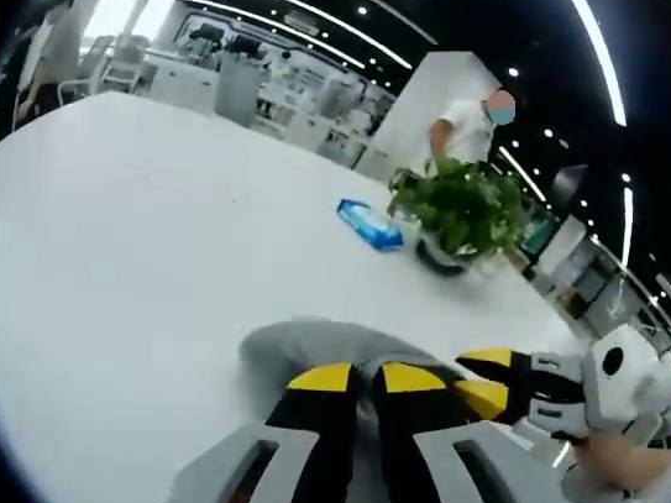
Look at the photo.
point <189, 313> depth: 0.246 m
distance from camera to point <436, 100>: 2.945 m
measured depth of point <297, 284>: 0.372 m
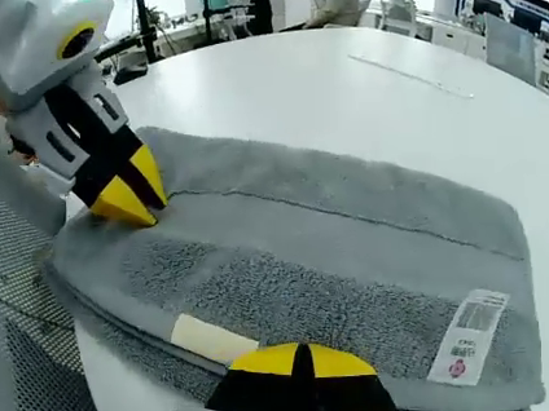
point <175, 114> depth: 0.330 m
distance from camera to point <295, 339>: 0.111 m
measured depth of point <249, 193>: 0.189 m
